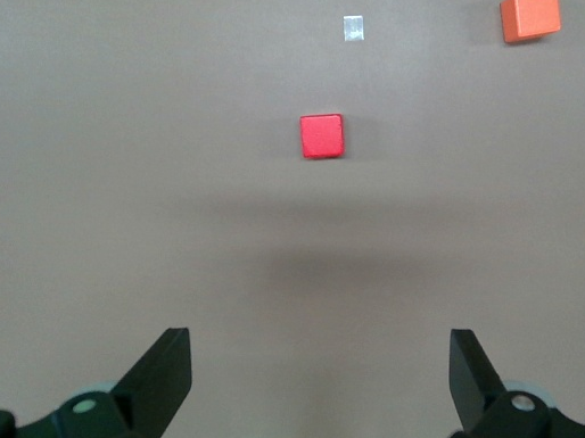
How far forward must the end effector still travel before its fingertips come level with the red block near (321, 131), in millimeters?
367 millimeters
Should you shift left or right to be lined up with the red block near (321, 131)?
left
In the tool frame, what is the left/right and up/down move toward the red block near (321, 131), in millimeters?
23 millimeters left and 80 millimeters up
